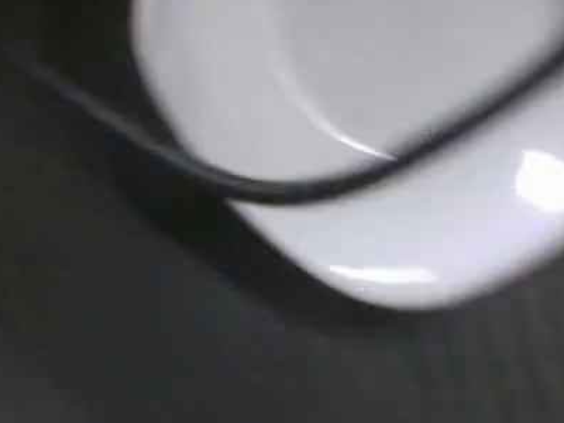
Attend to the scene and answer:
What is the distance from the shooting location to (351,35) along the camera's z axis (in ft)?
1.152

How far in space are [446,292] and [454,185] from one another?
3.1 cm

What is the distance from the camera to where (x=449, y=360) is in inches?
14.27

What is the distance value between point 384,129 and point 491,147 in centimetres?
3.0

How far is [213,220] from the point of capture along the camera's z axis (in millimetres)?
363

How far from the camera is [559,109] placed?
0.356 metres

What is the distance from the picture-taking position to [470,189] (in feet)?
1.162

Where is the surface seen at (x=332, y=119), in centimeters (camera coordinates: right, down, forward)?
(1.4, -2.5, 35.2)

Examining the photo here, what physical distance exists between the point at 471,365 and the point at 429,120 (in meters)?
0.071

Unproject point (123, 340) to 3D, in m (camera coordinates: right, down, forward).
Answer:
(-0.044, 0.036, 0.356)

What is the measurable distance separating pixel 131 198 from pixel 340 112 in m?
0.064

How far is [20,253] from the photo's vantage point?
357mm

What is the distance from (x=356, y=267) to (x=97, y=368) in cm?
7.7

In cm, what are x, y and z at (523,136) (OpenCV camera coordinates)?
(6.8, -2.1, 35.6)

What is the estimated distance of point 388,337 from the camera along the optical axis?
1.188 ft

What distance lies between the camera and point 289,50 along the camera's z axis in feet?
1.143

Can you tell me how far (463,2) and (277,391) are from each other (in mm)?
120

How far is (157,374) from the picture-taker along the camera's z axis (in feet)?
1.166
